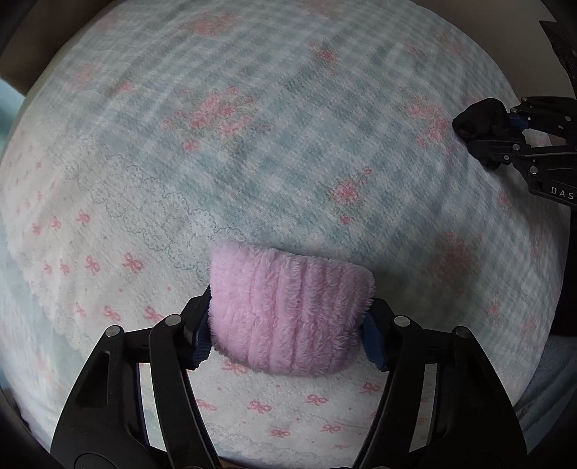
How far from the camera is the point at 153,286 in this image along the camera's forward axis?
0.376 feet

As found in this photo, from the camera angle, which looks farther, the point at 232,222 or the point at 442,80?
the point at 442,80

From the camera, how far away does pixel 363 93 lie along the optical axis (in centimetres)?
13.3

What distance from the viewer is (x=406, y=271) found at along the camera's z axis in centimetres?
12.4

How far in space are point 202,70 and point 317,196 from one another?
12.6 cm

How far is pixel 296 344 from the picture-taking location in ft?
0.25

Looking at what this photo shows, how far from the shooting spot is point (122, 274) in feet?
0.37

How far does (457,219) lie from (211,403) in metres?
0.22

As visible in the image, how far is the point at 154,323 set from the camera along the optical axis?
113mm

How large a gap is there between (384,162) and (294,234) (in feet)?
0.24

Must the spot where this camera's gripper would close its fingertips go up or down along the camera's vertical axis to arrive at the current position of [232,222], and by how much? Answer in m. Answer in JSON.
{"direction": "up", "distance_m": 0.034}

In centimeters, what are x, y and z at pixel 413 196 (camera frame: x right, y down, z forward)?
(8.1, -1.6, 12.8)

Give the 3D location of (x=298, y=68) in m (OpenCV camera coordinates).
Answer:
(0.006, -0.108, 0.131)

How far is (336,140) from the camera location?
0.420 feet

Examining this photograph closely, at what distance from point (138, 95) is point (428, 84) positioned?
241 mm

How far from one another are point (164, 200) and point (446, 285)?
19.6 centimetres

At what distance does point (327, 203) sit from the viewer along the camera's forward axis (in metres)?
0.12

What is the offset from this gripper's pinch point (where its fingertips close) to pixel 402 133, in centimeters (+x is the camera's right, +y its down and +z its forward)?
(7.9, -9.6, 0.2)

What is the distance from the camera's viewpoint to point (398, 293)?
4.81 inches

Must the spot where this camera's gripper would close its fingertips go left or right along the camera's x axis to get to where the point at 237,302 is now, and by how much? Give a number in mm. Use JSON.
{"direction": "left", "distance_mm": 20}

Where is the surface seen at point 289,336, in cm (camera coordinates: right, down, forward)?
(0.0, 4.4, 7.7)

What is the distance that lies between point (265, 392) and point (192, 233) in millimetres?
112

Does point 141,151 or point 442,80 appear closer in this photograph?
point 141,151

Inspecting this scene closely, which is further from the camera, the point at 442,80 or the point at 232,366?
the point at 442,80

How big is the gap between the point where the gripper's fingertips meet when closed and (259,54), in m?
0.16
